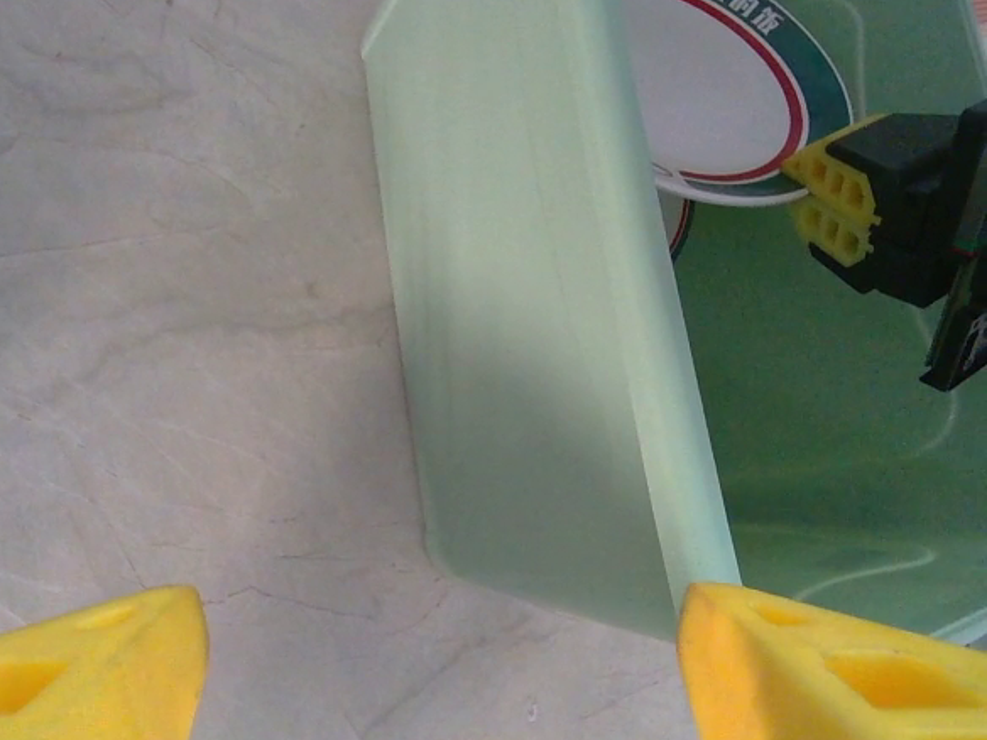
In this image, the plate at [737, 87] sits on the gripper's right.
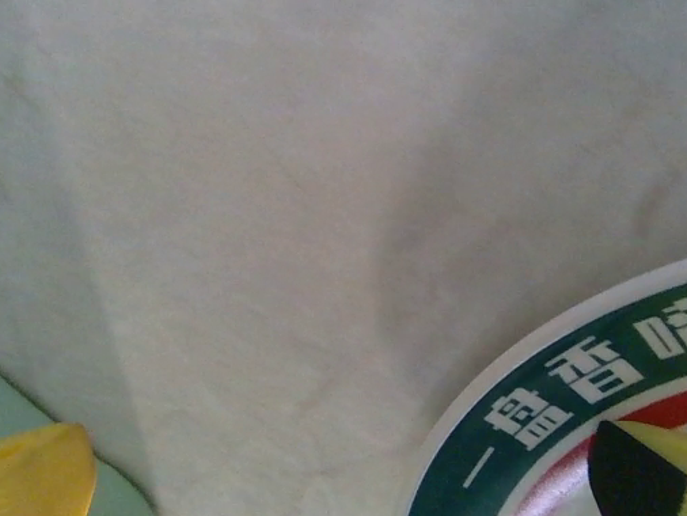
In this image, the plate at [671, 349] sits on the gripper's right.
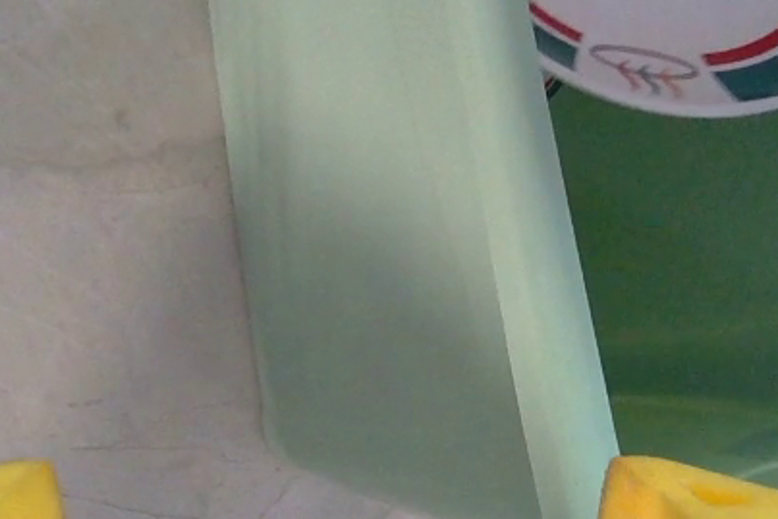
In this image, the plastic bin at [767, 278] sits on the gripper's right.
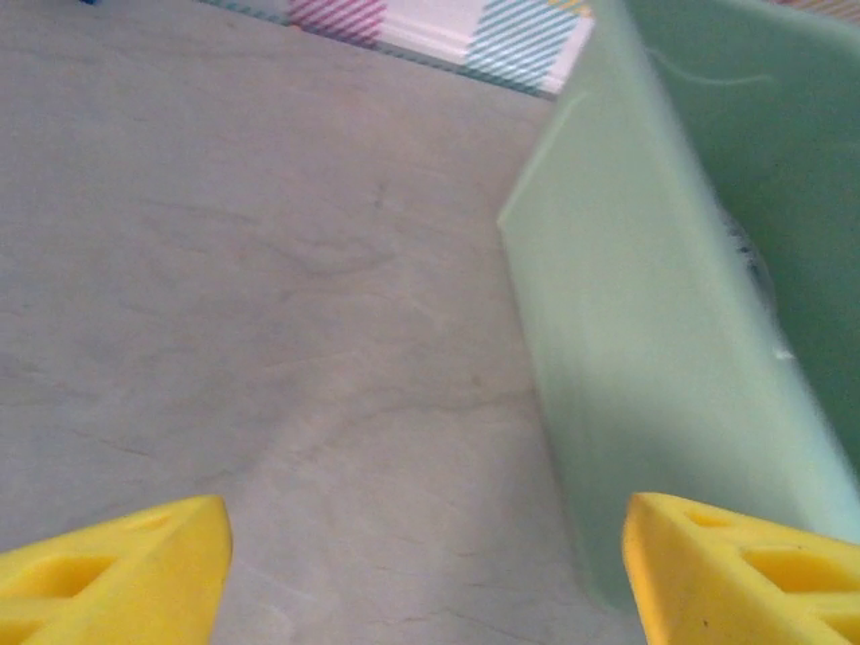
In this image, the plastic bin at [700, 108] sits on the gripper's right.
